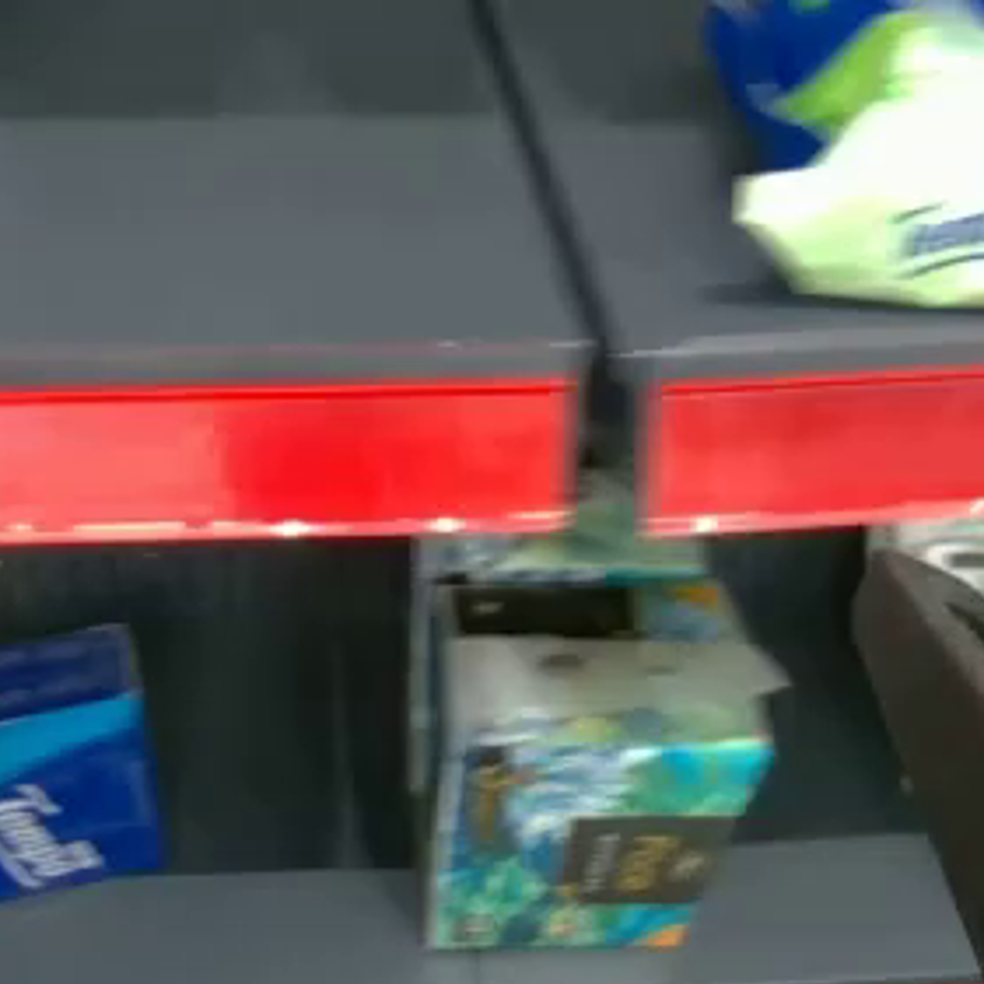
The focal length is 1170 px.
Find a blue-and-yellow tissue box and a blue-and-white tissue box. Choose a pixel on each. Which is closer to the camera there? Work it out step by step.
Blue-and-yellow tissue box: at (611, 681), depth ≈ 48.9 cm
Blue-and-white tissue box: at (40, 821), depth ≈ 60.2 cm
Compare the depths: 48.9 < 60.2
Closer: blue-and-yellow tissue box
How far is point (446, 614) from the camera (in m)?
0.519
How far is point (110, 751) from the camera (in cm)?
57.6
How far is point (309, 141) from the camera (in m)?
0.371
